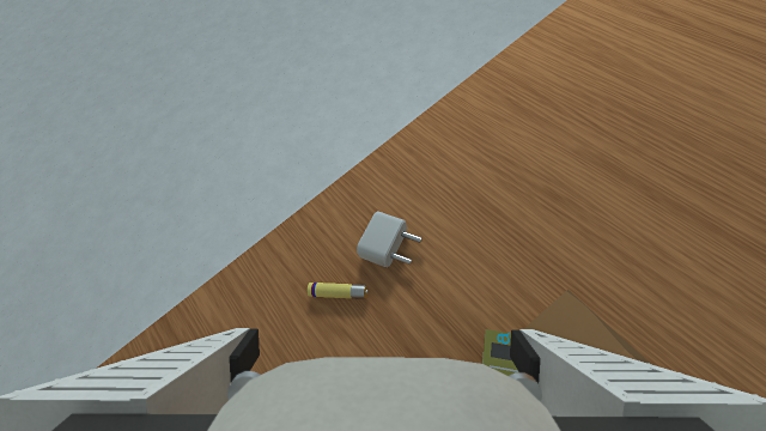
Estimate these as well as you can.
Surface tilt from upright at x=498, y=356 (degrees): 90°
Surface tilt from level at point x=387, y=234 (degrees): 1°
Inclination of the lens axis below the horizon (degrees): 59°
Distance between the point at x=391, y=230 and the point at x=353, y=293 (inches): 2.1 inches
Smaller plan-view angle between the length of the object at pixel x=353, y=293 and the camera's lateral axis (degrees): 7°
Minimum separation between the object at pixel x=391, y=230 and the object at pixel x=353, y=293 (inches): 0.7 inches
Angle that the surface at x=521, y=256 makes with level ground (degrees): 0°
